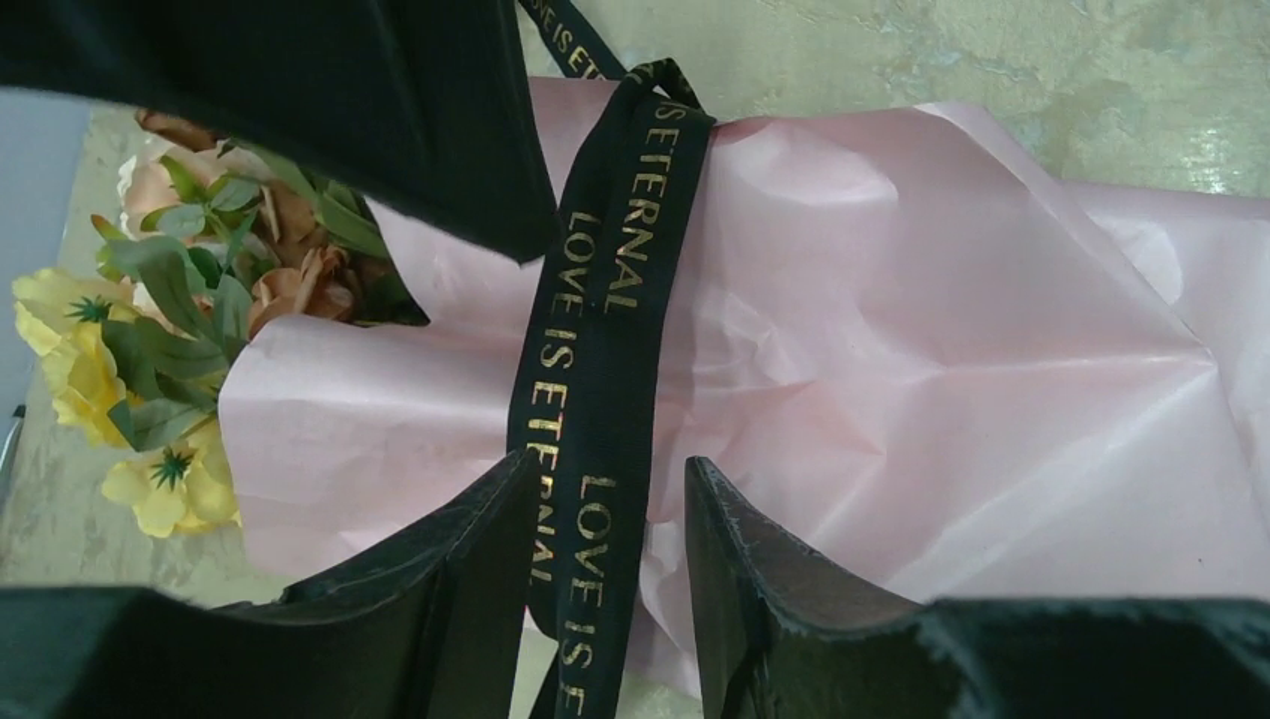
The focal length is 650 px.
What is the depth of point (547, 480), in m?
0.177
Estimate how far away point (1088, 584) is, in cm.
14.9
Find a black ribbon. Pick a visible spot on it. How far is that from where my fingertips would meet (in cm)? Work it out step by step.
Where the fingertips would meet: at (611, 469), depth ≈ 14.8 cm
Black ribbon: at (584, 396), depth ≈ 18.1 cm
Forward = object depth - fingertip depth = 18.1 - 14.8 = 3.3 cm
Right of the fingertips ≈ -0.9 cm
Down from the fingertips ≈ -1.5 cm
Total distance = √(forward² + right² + down²) = √(3.3² + (-0.9)² + (-1.5)²) = 3.7 cm
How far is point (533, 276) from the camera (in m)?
0.234
